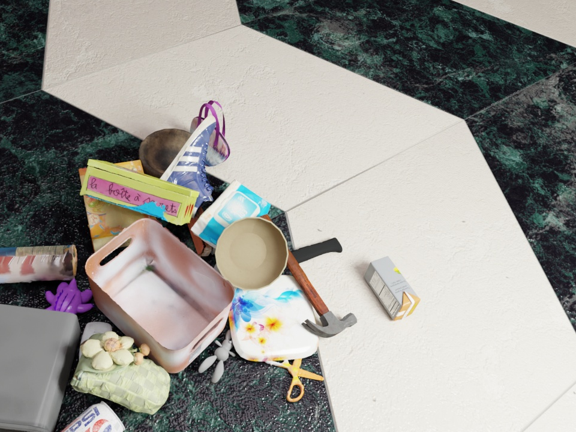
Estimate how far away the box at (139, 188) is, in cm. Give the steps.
Edge pixels: (85, 173), (196, 208)
Physical size ≈ 24.2 cm
Size in the image = √((196 - 85)² + (208 - 173)²) = 116 px
Focal length ≈ 550 px
Depth = focal length × physical size / size in the image = 550 × 24.2 / 116 = 114.7 cm
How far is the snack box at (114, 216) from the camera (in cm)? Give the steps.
Edge pixels: (80, 168), (95, 251)
Physical size ≈ 19.3 cm
Size in the image = √((95 - 80)² + (251 - 168)²) = 84 px
Depth = focal length × physical size / size in the image = 550 × 19.3 / 84 = 126.4 cm
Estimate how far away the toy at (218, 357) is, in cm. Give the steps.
Edge pixels: (229, 330), (203, 373)
Physical size ≈ 9.9 cm
Size in the image = √((229 - 203)² + (373 - 330)²) = 50 px
Depth = focal length × physical size / size in the image = 550 × 9.9 / 50 = 108.9 cm
